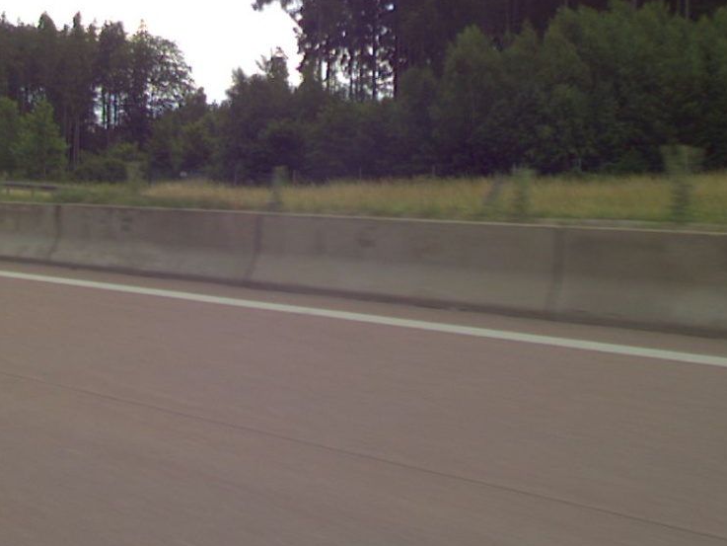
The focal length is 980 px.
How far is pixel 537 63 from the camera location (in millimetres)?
63763

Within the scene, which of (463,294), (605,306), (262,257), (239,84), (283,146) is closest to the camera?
(605,306)

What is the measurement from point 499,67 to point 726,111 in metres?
13.1

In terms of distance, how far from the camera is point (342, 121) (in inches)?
2577

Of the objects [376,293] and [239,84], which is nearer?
[376,293]

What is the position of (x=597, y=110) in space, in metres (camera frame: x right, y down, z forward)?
(12.82, -8.90, 56.58)

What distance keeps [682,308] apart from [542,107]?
49.7m

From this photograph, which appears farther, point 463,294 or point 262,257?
point 262,257

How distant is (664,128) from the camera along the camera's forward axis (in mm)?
53907

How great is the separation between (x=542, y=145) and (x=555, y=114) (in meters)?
1.87

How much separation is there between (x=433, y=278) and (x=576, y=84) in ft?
163

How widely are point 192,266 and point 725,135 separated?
47108mm

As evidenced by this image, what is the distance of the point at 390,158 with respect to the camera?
64980 mm

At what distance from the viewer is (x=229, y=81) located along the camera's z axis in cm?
7214

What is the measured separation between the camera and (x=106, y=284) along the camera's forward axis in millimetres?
11348

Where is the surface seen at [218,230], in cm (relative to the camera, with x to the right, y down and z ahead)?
(-171, -48, 1147)

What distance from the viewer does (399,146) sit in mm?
61074

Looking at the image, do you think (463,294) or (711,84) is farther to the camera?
(711,84)

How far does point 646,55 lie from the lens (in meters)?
55.7

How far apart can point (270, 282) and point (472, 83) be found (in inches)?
1992

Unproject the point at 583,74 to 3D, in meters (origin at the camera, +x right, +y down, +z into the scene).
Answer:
(12.20, -10.89, 56.71)

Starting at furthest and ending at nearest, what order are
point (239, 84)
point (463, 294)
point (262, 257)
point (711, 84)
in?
point (239, 84) > point (711, 84) > point (262, 257) > point (463, 294)

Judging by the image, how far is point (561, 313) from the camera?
29.8 feet
